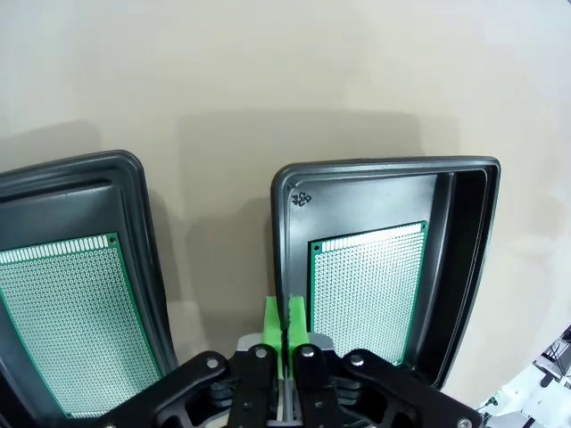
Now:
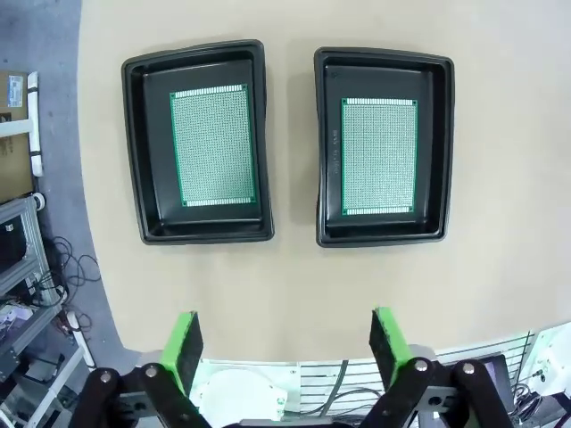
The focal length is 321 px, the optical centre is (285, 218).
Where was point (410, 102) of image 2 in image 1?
[418, 227]
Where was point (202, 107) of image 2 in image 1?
[46, 281]
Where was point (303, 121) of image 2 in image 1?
[239, 291]
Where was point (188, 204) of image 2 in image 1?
[75, 416]
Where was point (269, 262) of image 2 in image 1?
out of view
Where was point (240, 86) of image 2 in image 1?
[105, 240]
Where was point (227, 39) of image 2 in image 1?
[69, 133]
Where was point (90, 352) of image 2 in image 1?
out of view
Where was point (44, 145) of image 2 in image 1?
out of view
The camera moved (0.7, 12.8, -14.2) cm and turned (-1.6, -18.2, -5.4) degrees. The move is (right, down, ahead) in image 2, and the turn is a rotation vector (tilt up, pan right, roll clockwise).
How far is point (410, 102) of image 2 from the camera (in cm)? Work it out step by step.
In image 1: (418, 227)
Lens distortion: too large to triangulate
Estimated depth ≈ 29.6 cm
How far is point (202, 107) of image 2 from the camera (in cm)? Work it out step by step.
In image 1: (46, 281)
Lens distortion: too large to triangulate
Estimated depth ≈ 29.8 cm
